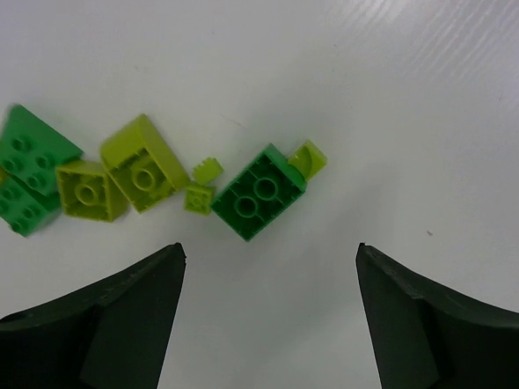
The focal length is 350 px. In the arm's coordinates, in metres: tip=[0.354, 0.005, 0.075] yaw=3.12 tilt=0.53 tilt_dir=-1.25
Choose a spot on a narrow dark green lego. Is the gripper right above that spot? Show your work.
Narrow dark green lego: at (26, 210)
Spot straight below the gripper: (294, 201)
Error right in the picture ≈ -0.168 m
Error up in the picture ≈ -0.006 m
Picture right, in the arm's axes = (cos(yaw), sin(yaw)) = (cos(3.12), sin(3.12)) = (-1.000, 0.022)
Picture up, in the arm's axes = (-sin(yaw), cos(yaw)) = (-0.022, -1.000)
Move = error right * picture right + error up * picture up = -0.168 * (-1.000, 0.022) + (-0.006) * (-0.022, -1.000) = (0.168, 0.002) m
Goal = tip + move = (0.354, 0.005) + (0.168, 0.002) = (0.522, 0.007) m
Length of the move = sqrt(0.168^2 + 0.002^2) = 0.168 m
Lined up (within 0.02 m)? 0.168 >= 0.02, so no
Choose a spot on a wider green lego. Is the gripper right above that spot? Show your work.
Wider green lego: at (139, 162)
Spot straight below the gripper: (294, 201)
Error right in the picture ≈ -0.088 m
Error up in the picture ≈ 0.027 m
Picture right, in the arm's axes = (cos(yaw), sin(yaw)) = (cos(3.12), sin(3.12)) = (-1.000, 0.022)
Picture up, in the arm's axes = (-sin(yaw), cos(yaw)) = (-0.022, -1.000)
Move = error right * picture right + error up * picture up = -0.088 * (-1.000, 0.022) + 0.027 * (-0.022, -1.000) = (0.087, -0.029) m
Goal = tip + move = (0.354, 0.005) + (0.087, -0.029) = (0.441, -0.024) m
Length of the move = sqrt(0.087^2 + (-0.029)^2) = 0.092 m
Lined up (within 0.02 m)? 0.092 >= 0.02, so no
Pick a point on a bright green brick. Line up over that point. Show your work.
Bright green brick: at (91, 195)
Spot straight below the gripper: (294, 201)
Error right in the picture ≈ -0.123 m
Error up in the picture ≈ 0.005 m
Picture right, in the arm's axes = (cos(yaw), sin(yaw)) = (cos(3.12), sin(3.12)) = (-1.000, 0.022)
Picture up, in the arm's axes = (-sin(yaw), cos(yaw)) = (-0.022, -1.000)
Move = error right * picture right + error up * picture up = -0.123 * (-1.000, 0.022) + 0.005 * (-0.022, -1.000) = (0.123, -0.008) m
Goal = tip + move = (0.354, 0.005) + (0.123, -0.008) = (0.477, -0.003) m
Length of the move = sqrt(0.123^2 + (-0.008)^2) = 0.123 m
Lined up already (within 0.02 m)? 0.123 >= 0.02, so no
